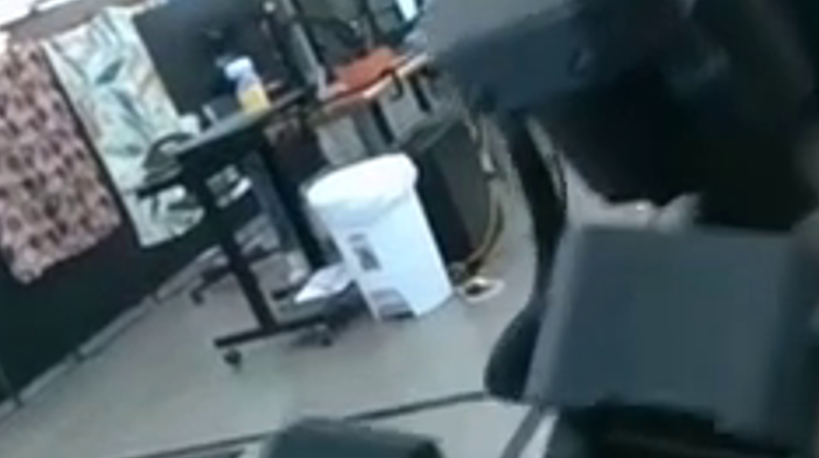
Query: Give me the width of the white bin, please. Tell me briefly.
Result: Around 1.2 feet across.
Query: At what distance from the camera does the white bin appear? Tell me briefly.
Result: 14.7 feet from the camera.
